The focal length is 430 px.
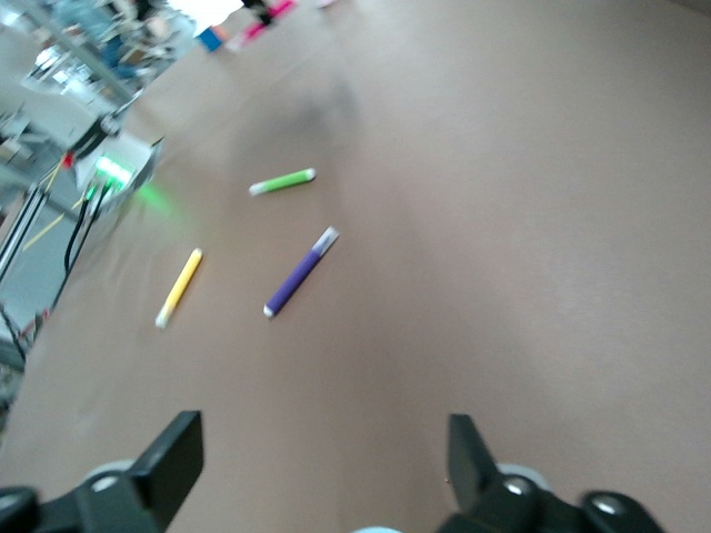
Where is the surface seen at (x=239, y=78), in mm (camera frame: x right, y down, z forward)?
(-299, -478, 1076)

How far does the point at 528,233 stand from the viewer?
39.4 cm

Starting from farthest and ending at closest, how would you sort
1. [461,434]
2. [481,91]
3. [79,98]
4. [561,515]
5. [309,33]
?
[79,98] > [309,33] > [481,91] > [461,434] > [561,515]

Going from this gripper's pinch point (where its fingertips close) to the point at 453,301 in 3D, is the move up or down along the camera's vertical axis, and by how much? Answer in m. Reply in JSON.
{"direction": "up", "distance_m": 0.029}

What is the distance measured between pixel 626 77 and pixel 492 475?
463 mm

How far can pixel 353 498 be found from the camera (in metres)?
0.35

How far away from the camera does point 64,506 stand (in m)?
0.10

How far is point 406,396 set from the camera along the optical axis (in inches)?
14.81

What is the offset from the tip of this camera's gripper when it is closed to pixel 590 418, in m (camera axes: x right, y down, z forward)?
(0.170, 0.043, 0.129)

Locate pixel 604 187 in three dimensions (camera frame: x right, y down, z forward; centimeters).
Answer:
(21.8, -7.2, 37.7)

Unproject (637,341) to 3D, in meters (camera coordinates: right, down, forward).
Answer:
(0.197, 0.052, 0.301)

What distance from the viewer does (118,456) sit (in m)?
0.55

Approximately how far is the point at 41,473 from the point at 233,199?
0.51 meters

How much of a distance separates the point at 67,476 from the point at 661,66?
2.841 ft

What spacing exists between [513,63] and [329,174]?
280 mm

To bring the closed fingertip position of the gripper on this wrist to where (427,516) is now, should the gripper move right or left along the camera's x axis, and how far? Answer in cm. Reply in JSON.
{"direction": "right", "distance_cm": 6.2}

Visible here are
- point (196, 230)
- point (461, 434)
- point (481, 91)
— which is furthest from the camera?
point (196, 230)

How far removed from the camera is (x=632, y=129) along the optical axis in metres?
0.39

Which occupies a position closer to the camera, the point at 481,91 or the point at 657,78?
the point at 657,78

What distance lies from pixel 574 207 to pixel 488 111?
0.19m

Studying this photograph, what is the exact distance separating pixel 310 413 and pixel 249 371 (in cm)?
11.4

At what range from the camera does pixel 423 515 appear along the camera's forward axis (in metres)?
0.32

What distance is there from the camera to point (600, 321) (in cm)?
32.1

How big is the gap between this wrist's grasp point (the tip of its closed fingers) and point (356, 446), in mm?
234

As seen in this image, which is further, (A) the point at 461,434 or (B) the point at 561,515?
(A) the point at 461,434

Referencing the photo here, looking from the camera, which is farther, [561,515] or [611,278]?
[611,278]

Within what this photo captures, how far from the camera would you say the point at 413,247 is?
0.46m
